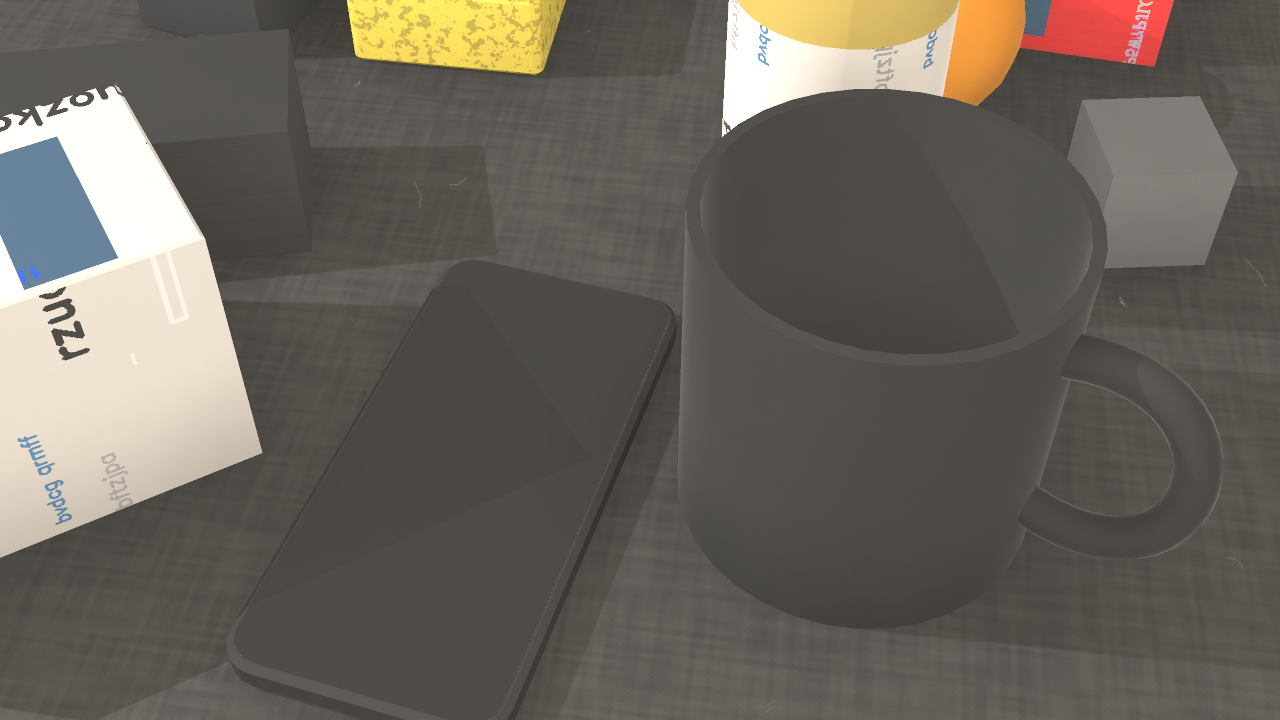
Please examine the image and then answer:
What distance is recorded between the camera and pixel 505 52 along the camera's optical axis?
50.0cm

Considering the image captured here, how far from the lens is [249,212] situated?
0.434 meters

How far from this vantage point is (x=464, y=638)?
347mm

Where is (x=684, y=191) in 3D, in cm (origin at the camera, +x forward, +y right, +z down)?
(46.6, 1.3, -5.1)

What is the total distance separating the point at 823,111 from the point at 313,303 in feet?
0.525

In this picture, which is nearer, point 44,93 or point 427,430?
point 427,430

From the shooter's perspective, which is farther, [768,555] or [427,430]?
[427,430]

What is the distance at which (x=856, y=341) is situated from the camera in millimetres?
410

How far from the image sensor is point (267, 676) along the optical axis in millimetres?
341

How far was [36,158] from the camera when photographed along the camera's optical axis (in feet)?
1.177

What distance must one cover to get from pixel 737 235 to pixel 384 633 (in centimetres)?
12.3

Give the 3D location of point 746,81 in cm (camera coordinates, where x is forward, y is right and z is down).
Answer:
(38.8, 2.7, -7.0)

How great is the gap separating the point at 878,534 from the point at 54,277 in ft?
0.607

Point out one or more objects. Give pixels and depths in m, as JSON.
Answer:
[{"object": "phone", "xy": [458, 501], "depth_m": 0.374}]

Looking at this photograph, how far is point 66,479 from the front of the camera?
1.200ft

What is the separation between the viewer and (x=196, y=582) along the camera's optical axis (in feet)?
1.204

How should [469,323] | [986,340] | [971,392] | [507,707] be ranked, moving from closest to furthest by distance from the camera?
[971,392]
[507,707]
[986,340]
[469,323]

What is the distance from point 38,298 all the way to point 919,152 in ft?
0.654
